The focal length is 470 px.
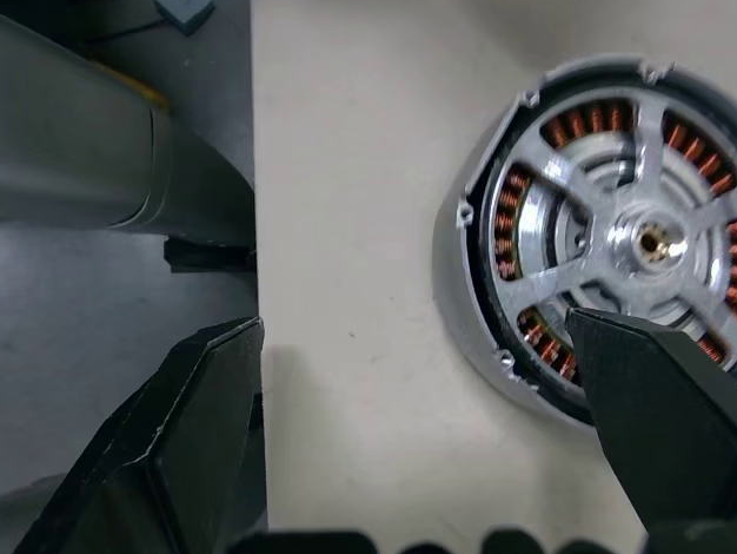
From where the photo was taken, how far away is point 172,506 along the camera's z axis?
6.0 centimetres

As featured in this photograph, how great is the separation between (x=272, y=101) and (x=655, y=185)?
103mm

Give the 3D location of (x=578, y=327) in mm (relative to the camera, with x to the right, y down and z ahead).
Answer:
(43, 10, 96)

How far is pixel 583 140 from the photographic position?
0.390ft

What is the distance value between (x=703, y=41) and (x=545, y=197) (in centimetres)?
9.3

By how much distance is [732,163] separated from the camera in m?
0.12

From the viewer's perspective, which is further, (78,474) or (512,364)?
(512,364)

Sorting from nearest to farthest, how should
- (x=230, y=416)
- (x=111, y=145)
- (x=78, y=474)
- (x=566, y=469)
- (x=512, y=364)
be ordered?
(x=78, y=474) < (x=230, y=416) < (x=512, y=364) < (x=566, y=469) < (x=111, y=145)

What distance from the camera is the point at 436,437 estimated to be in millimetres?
127

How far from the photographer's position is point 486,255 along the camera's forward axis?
0.371ft

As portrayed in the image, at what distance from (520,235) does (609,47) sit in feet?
0.26

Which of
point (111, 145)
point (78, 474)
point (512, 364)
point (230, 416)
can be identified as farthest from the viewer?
point (111, 145)

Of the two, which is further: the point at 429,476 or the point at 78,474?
the point at 429,476

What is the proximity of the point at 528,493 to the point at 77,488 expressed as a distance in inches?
4.53

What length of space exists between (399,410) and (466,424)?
2.0cm

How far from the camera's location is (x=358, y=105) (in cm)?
13.2

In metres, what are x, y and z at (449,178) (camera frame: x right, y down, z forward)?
(0.023, -0.028, 0.135)

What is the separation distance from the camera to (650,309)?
116 mm

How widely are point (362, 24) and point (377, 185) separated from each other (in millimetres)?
48

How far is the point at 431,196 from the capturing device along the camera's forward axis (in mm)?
133

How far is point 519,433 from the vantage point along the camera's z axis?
5.16 inches

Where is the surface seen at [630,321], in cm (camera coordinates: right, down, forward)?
(4.9, 0.8, 8.6)

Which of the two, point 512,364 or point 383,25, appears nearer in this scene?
point 512,364
